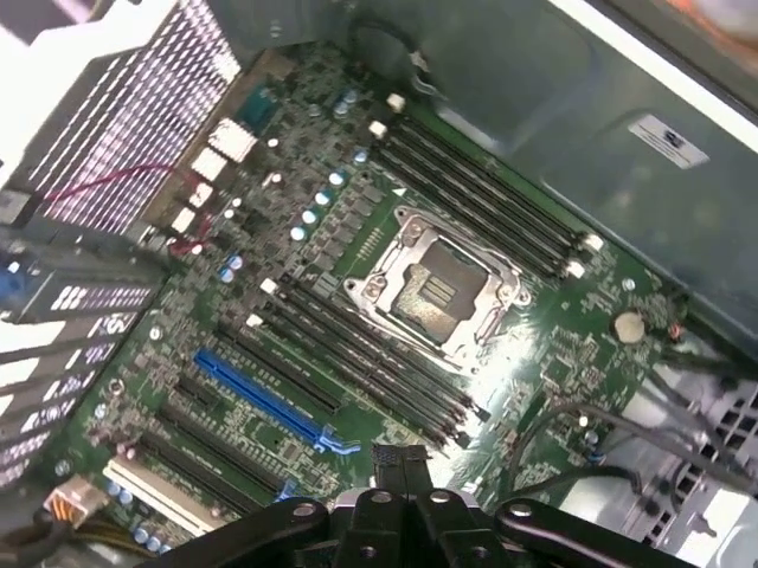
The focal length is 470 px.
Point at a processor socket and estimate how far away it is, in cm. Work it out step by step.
Pixel: (438, 290)
Edges: (381, 256), (497, 326)
Span in pixels = √((497 − 381)² + (326 − 256)²) = 135 px
True span ≈ 8.6 cm
Depth = focal length × true span / span in pixels = 470 × 8.6 / 135 = 29.9 cm
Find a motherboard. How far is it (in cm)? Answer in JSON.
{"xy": [383, 289], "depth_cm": 29.4}
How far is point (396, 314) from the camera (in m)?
0.296
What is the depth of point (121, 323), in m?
0.274
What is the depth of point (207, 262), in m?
0.295
